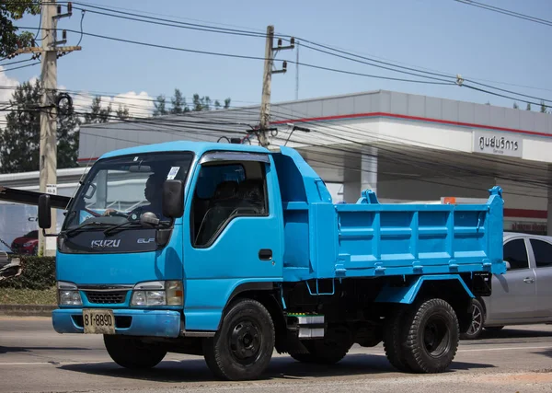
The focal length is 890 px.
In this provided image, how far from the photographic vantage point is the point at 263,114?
101 feet

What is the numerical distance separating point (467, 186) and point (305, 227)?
145ft

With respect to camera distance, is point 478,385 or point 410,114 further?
point 410,114

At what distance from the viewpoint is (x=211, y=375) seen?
9.59 meters

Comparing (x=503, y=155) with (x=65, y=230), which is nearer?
(x=65, y=230)

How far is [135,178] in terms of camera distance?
9.29 meters

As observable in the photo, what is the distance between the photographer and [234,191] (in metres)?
9.23

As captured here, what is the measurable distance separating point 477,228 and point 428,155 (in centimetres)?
3052

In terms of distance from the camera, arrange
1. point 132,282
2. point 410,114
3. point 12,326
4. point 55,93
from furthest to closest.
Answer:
1. point 410,114
2. point 55,93
3. point 12,326
4. point 132,282

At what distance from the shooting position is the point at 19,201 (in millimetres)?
13016

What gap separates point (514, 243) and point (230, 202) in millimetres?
7796

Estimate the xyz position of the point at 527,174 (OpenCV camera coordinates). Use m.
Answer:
(13.90, -1.22, 49.41)

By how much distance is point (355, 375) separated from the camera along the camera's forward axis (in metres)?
10.2

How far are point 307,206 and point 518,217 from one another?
48.0 metres

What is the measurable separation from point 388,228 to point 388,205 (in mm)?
258

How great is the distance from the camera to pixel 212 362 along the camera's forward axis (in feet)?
28.8

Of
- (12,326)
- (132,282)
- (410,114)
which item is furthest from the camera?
(410,114)

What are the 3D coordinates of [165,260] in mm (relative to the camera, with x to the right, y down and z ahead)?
(-1048, 609, 8461)

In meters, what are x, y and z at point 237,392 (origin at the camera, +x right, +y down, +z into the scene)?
(-0.34, 1.75, 8.00)

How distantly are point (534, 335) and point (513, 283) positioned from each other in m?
2.23

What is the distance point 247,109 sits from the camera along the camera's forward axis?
136 feet

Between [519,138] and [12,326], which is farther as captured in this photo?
[519,138]

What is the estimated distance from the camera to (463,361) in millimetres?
12008
